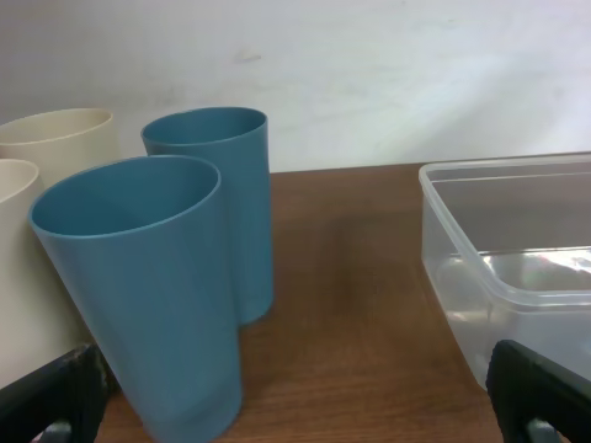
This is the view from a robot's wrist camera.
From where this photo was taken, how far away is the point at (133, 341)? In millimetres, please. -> 197 millimetres
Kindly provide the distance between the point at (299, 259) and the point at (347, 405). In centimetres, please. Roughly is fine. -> 18 centimetres
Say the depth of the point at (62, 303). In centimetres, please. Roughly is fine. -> 26 centimetres
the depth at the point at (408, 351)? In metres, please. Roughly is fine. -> 0.31 metres
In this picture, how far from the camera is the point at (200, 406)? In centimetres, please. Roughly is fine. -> 24 centimetres
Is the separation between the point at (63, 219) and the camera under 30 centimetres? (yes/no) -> yes
